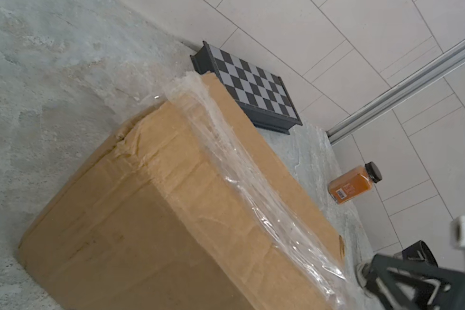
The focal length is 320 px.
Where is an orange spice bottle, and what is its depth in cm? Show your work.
Pixel: (356, 182)
Edge pixels: (330, 194), (379, 170)
Span in the image = √((379 - 330)² + (194 - 170)²) = 55 px
Physical span ≈ 11.2 cm
Distance = focal length × physical span / span in the image = 320 × 11.2 / 55 = 65.2 cm
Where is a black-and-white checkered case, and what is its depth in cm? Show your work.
Pixel: (255, 87)
Edge pixels: (204, 42), (293, 125)
Span in the image = √((293 - 204)² + (125 - 42)²) = 122 px
Physical span ≈ 24.4 cm
Distance = focal length × physical span / span in the image = 320 × 24.4 / 122 = 64.0 cm
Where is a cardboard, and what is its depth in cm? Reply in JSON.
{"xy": [147, 247], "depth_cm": 17.4}
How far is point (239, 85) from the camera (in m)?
0.56
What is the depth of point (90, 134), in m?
0.34
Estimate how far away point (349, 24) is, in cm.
65.7
